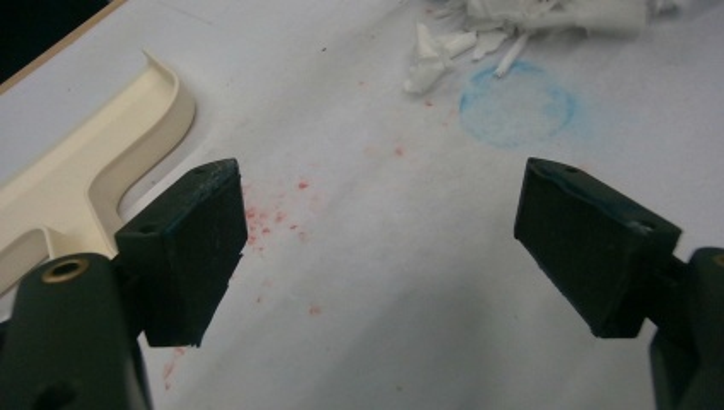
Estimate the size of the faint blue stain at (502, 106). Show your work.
True size ≈ 4.5 cm
Edge pixels: (459, 114), (570, 95)
Size in the image = √((570 - 459)² + (114 - 95)²) = 113 px
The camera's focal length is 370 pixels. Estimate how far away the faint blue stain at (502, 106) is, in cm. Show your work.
Depth = focal length × true size / size in the image = 370 × 4.5 / 113 = 14.7 cm
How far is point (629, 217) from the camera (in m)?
0.070
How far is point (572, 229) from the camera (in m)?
0.082
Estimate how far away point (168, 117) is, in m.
0.200
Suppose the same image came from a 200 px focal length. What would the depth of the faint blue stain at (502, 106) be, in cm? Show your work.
Depth = focal length × true size / size in the image = 200 × 4.5 / 113 = 8.0 cm
